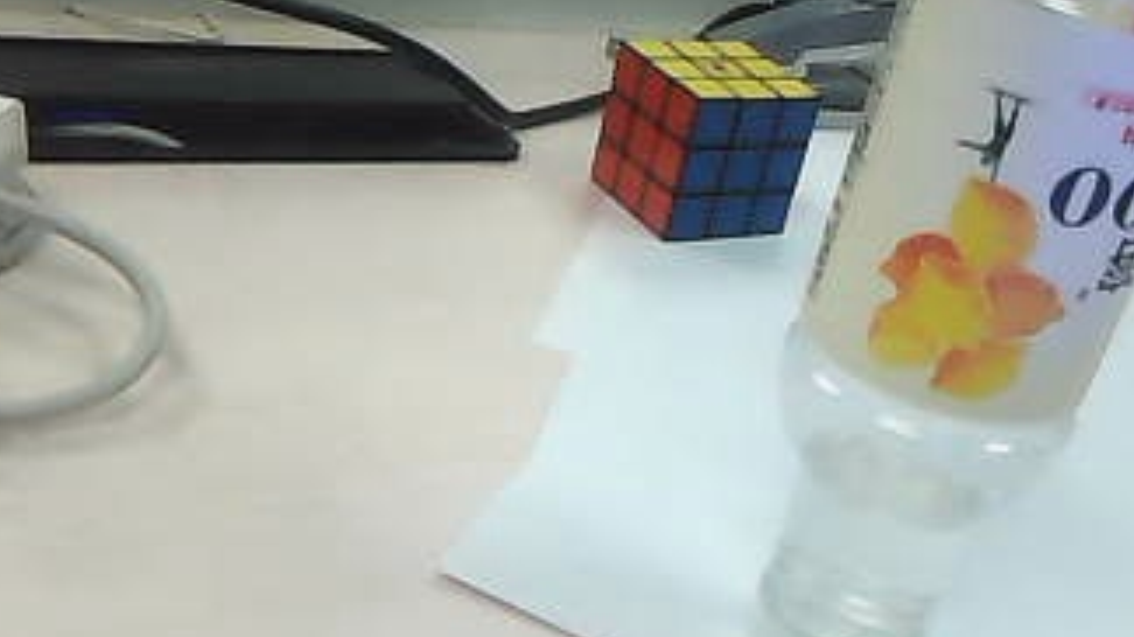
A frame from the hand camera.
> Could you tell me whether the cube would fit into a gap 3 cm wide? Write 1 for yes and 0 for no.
0
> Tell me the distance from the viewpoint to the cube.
57.4 cm
